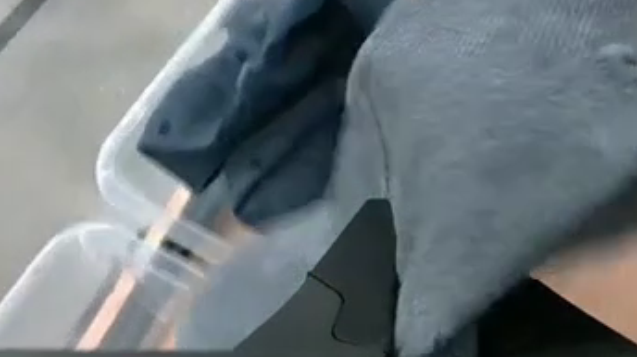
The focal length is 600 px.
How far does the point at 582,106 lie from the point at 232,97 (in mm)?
296

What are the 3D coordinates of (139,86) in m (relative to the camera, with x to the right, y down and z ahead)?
(-0.491, -0.258, 1.671)

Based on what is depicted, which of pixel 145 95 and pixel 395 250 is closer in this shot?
pixel 395 250

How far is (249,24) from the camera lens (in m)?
0.40

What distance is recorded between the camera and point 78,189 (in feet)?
5.09

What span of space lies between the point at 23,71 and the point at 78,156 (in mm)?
377

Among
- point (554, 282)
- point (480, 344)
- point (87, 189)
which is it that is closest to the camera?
point (480, 344)

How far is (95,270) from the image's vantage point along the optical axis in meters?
0.36

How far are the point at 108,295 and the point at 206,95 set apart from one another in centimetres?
13.3

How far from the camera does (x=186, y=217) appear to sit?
35.3cm

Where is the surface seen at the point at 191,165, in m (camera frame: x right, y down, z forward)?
(-0.075, -0.008, 0.362)

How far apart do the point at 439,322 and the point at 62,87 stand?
5.970 feet

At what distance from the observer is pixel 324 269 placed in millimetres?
78

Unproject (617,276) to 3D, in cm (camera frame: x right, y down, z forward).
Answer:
(22.0, 7.2, 43.3)

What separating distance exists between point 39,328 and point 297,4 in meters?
0.23

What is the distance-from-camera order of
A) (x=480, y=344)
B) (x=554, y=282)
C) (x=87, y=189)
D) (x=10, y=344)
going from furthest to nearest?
(x=87, y=189)
(x=554, y=282)
(x=10, y=344)
(x=480, y=344)

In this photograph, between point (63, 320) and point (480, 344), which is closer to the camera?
point (480, 344)

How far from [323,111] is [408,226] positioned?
29.2 cm

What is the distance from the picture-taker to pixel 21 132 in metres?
1.66

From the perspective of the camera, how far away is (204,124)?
0.36m

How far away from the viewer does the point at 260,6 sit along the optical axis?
413 mm

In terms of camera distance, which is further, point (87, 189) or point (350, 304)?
point (87, 189)

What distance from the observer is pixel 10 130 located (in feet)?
5.47
